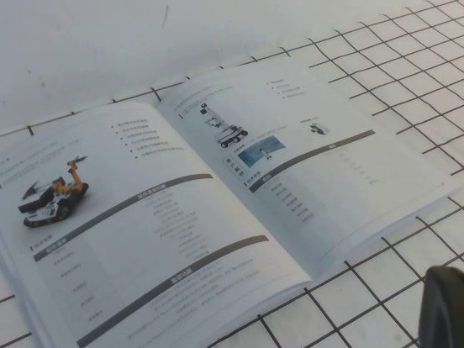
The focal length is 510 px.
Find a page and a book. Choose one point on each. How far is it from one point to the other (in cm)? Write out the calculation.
Page: at (135, 260), depth ≈ 42.7 cm
Book: at (158, 226), depth ≈ 44.9 cm
Difference in the image plane ≈ 3.0 cm
Depth difference = 44.9 − 42.7 = 2.2 cm
Total distance = √(difference in the image plane² + depth difference²) = √(3.0² + 2.2²) = 3.7 cm
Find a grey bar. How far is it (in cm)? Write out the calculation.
Position in the image: (175, 279)
Edges: (77, 341), (259, 235)
Size in the image = √((259 − 77)² + (341 − 235)²) = 211 px
Physical size ≈ 16.9 cm
Depth = focal length × physical size ÷ size in the image = 510 × 16.9 ÷ 211 = 40.8 cm
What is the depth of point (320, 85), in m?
0.656
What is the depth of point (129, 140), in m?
0.524
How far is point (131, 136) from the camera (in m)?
0.530
